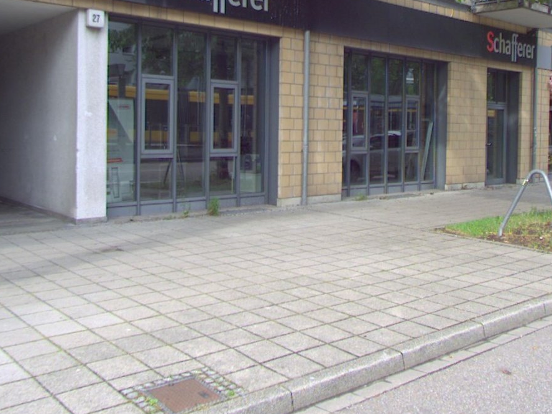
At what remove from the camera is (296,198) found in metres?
11.4

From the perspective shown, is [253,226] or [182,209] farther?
[182,209]

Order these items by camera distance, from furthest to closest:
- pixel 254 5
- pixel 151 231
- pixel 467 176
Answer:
pixel 467 176, pixel 254 5, pixel 151 231

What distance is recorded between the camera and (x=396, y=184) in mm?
13908

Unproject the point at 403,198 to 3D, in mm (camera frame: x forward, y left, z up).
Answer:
(12607, -2586, 173)

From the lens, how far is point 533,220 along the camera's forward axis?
9.76m

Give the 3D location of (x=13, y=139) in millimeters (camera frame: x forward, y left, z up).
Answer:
(10753, 4603, 1148)

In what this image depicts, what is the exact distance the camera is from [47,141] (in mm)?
9553

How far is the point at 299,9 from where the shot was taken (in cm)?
1082

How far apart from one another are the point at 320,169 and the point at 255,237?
3971 millimetres

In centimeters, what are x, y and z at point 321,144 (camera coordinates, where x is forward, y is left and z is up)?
(1172, -85, 115)

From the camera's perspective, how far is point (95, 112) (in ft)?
28.9

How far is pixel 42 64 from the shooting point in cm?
960

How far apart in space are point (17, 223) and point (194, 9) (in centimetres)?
402

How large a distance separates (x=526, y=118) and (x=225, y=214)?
10.4 meters

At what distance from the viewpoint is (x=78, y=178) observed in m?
8.76

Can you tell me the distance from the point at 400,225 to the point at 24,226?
5318 millimetres

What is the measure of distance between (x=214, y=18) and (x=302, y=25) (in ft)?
6.09

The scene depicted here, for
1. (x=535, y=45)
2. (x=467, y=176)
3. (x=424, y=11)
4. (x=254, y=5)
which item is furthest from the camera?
(x=535, y=45)

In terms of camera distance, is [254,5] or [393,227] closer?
[393,227]

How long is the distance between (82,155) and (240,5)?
353 centimetres

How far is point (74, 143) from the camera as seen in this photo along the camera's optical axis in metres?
8.77

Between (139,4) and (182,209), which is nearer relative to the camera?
(139,4)
